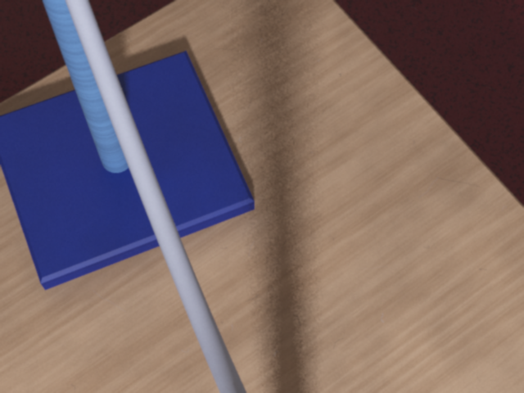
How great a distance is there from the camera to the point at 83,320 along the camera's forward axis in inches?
18.14

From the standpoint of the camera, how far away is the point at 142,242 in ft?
1.520

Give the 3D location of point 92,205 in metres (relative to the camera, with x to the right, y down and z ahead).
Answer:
(-0.089, 0.005, 0.470)

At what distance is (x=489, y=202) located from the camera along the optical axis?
48.8cm

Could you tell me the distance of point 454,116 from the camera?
1.273 meters

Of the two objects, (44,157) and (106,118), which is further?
(44,157)

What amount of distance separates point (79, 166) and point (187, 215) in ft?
0.215

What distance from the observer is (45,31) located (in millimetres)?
1325

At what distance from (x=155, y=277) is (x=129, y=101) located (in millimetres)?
100

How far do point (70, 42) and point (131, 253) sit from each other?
5.50 inches

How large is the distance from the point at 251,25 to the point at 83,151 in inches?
5.06

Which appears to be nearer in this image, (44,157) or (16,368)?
(16,368)

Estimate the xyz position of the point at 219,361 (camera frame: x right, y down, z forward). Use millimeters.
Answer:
(-11, 43, 235)

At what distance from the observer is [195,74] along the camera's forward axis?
0.503 m

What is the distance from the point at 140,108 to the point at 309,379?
17.3 centimetres

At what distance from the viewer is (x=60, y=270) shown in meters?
0.456

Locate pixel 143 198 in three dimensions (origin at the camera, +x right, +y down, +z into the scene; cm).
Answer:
(-3.4, 0.1, 26.0)

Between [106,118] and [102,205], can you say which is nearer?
[106,118]

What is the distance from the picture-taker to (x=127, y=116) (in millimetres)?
263

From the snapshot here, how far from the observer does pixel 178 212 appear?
0.469m

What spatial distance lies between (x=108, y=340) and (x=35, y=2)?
995 mm
